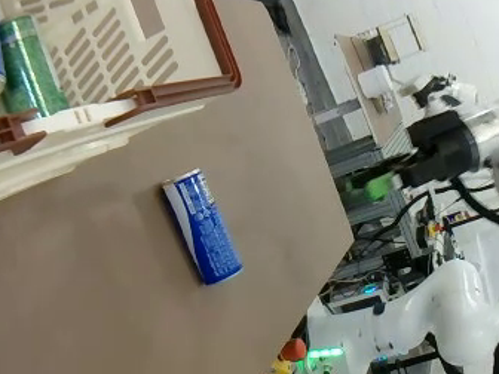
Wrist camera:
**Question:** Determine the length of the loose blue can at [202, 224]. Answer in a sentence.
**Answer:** That's around 13.2 centimetres.

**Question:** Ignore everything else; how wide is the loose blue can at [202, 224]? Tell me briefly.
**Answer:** 5.3 centimetres or so.

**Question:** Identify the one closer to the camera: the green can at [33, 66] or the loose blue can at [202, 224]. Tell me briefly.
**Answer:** The green can, by the look of it.

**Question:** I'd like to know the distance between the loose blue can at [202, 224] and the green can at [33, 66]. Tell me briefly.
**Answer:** Just about 27.5 centimetres.

